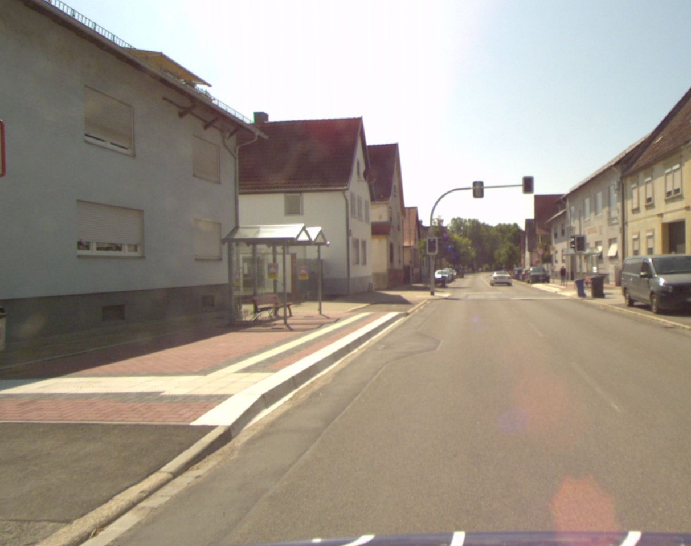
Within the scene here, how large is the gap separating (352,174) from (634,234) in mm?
17737

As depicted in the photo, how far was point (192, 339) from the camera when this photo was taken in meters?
13.1

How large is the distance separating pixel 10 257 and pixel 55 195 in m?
1.76

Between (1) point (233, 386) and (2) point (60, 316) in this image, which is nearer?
(1) point (233, 386)

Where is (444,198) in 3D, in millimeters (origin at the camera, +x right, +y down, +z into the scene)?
(5969, -4317, 29406)

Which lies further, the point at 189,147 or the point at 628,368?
the point at 189,147

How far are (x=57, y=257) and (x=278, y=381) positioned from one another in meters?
7.77

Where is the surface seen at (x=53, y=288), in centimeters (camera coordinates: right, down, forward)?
(-602, 34, 1296)

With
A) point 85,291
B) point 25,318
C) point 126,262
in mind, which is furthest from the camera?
point 126,262

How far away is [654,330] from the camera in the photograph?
1199cm

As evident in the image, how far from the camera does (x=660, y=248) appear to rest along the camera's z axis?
2540 centimetres

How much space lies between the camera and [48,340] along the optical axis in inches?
506

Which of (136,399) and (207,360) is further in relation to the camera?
(207,360)

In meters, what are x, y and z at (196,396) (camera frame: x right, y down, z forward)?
(-1.69, 1.51, 6.90)

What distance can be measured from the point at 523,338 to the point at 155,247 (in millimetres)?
10751

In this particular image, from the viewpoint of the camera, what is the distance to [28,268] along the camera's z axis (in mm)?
12422

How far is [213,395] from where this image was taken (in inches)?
273

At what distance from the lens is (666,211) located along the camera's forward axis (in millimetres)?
24573

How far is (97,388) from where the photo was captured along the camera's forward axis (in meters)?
7.97

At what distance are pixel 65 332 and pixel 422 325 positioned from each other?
8.59m

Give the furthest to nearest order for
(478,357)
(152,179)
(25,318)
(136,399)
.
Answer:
1. (152,179)
2. (25,318)
3. (478,357)
4. (136,399)

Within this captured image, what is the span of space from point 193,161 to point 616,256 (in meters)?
27.8

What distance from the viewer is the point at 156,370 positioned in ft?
30.0
